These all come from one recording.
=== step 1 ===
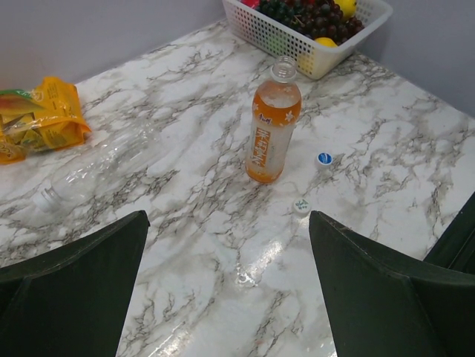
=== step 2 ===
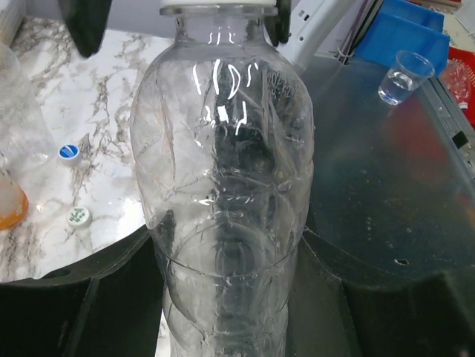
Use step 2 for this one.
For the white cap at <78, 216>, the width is 1.3 inches.
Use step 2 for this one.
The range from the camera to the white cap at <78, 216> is 15.2 inches.
